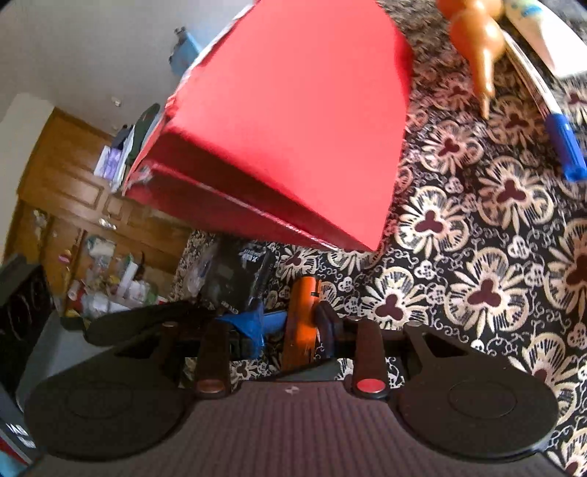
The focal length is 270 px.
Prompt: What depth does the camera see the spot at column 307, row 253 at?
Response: Somewhere near 0.195 meters.

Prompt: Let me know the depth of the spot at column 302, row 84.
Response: Close to 0.111 meters.

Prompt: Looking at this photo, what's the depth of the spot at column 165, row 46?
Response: Looks like 0.770 meters.

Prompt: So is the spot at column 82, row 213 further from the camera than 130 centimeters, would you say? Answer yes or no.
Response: Yes

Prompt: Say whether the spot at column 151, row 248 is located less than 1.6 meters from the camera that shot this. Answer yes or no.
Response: No

